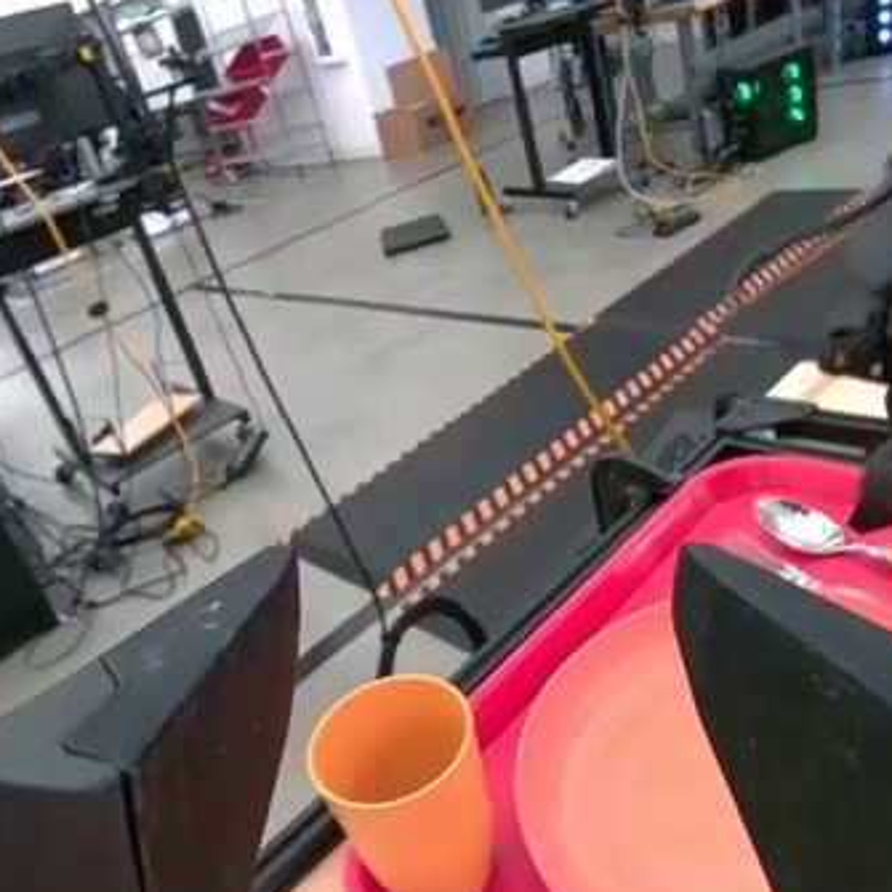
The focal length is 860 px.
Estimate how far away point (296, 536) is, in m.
2.398
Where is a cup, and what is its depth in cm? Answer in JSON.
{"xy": [392, 752], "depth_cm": 42.4}
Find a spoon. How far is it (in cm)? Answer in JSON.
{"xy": [805, 531], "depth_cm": 57.6}
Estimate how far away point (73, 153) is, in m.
2.552
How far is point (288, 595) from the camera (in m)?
0.093
